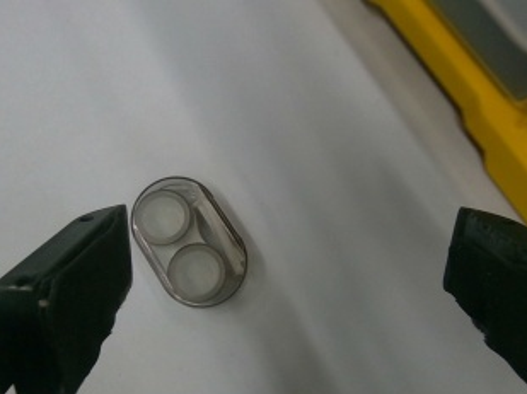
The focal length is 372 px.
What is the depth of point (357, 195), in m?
0.193
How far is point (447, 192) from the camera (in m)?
0.195
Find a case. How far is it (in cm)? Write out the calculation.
Pixel: (192, 239)
Edge pixels: (151, 267), (226, 217)
Apparent size = √((226 - 151)² + (267 - 217)²) = 90 px
True size ≈ 4.1 cm
Distance = focal length × true size / apparent size = 372 × 4.1 / 90 = 16.9 cm
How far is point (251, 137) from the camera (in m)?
0.200
